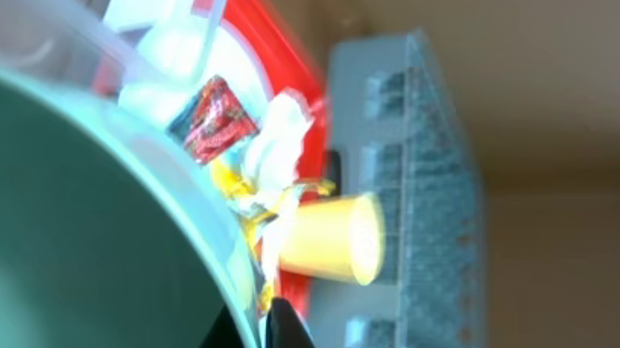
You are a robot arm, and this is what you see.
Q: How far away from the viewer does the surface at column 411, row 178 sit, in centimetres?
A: 53.2 cm or so.
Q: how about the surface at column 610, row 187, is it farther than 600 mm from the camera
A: Yes.
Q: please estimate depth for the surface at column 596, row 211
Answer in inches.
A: Depth: 42.4 in.
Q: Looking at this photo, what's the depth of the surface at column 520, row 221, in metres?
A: The camera is 1.129 m from the surface at column 520, row 221.
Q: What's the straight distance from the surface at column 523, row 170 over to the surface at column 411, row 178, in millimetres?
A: Estimated: 651 mm.
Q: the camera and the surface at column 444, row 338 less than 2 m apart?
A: Yes.
